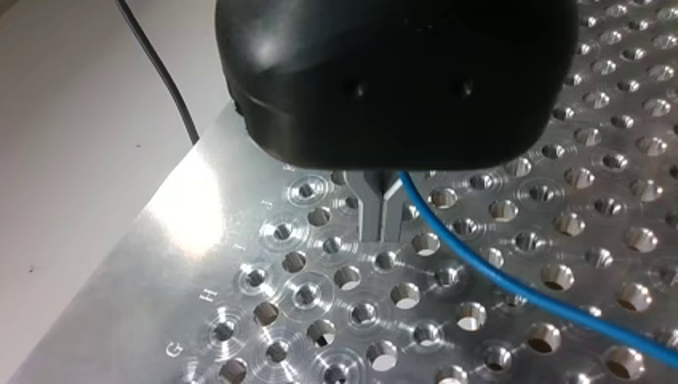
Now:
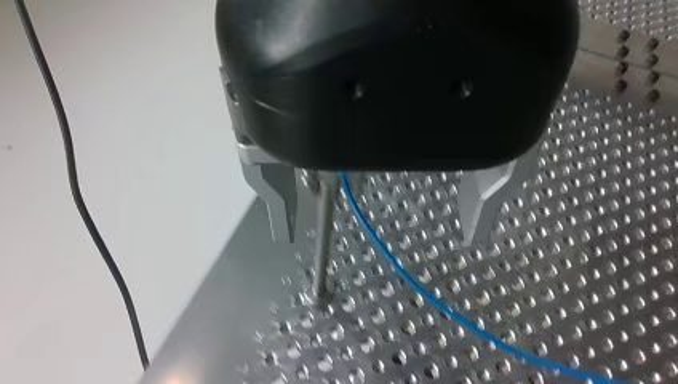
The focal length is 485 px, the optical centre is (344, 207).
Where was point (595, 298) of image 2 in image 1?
out of view
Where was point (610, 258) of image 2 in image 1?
out of view
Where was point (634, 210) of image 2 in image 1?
out of view
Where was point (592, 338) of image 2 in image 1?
out of view
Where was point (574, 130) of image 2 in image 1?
out of view
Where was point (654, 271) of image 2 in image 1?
out of view
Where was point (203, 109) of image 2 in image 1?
out of view
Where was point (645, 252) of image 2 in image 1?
out of view
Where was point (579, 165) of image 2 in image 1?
out of view
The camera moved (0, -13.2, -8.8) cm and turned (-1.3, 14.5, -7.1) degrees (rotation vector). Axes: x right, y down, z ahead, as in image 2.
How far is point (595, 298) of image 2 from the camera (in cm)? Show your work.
Same point in image 1: out of view, so can't triangulate
Depth by eye ≈ 33.2 cm
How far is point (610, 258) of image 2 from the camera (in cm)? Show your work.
Same point in image 1: out of view, so can't triangulate
Depth by eye ≈ 35.0 cm
